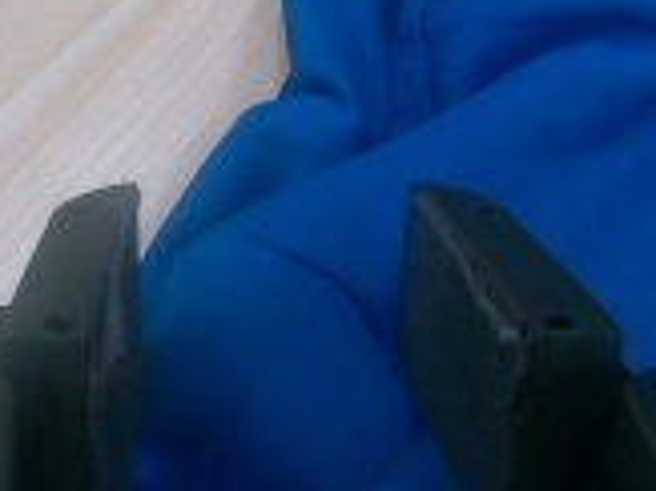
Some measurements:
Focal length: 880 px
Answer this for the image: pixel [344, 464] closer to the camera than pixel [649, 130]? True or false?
true
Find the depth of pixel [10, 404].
around 6.7cm
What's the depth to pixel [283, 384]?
around 11.5cm
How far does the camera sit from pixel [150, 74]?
around 15.9cm
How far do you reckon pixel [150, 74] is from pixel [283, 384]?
around 7.2cm
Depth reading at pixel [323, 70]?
around 16.2cm
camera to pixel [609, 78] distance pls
around 16.7cm
